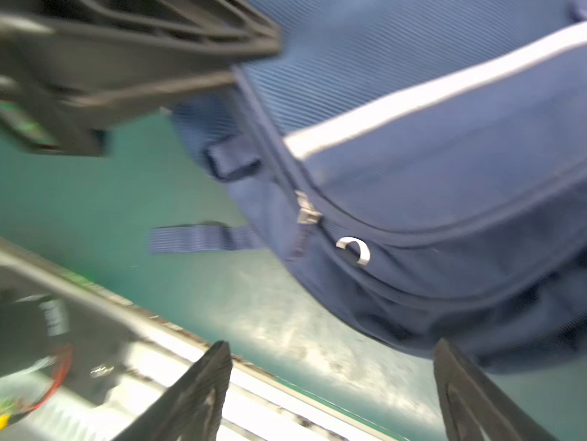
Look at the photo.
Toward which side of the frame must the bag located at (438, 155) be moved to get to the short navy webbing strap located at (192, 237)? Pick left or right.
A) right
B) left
B) left

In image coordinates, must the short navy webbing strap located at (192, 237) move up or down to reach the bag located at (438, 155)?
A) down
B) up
B) up

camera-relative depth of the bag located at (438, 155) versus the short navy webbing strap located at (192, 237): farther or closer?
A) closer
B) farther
A) closer

